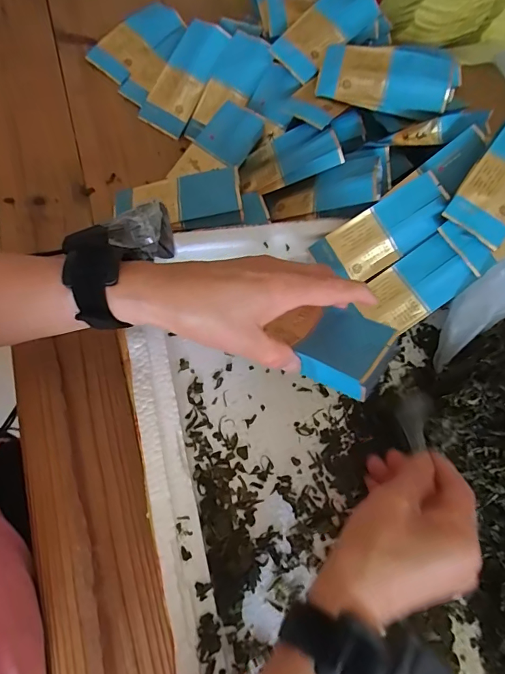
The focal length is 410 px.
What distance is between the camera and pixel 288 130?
443 mm

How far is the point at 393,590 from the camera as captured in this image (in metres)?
0.225

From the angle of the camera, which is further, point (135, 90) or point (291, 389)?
point (135, 90)

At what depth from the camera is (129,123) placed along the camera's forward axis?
48.1 cm

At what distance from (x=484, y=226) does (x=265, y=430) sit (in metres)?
0.253

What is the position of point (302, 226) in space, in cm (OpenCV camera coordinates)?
(4.7, -10.4, 39.2)

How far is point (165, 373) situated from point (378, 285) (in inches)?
8.27

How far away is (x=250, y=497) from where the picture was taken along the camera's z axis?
0.317 meters

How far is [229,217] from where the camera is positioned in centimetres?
39.9

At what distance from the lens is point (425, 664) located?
8.91 inches

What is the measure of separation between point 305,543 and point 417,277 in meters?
0.243

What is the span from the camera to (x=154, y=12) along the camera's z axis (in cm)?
51.9

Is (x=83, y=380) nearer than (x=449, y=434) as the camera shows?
No

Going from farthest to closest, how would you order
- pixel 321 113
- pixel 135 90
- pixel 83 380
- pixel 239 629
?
pixel 135 90
pixel 321 113
pixel 83 380
pixel 239 629

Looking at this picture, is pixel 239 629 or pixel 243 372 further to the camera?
pixel 243 372

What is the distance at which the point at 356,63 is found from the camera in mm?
419

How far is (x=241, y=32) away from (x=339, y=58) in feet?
0.430

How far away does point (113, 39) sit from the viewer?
0.500 metres

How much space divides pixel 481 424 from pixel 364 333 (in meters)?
0.119

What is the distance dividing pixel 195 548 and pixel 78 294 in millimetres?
183

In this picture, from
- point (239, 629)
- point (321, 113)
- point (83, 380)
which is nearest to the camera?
point (239, 629)

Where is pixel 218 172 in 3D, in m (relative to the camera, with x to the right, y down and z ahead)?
(-0.034, -0.163, 0.409)

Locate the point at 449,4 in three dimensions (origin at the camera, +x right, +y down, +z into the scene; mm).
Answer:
(237, -399, 498)
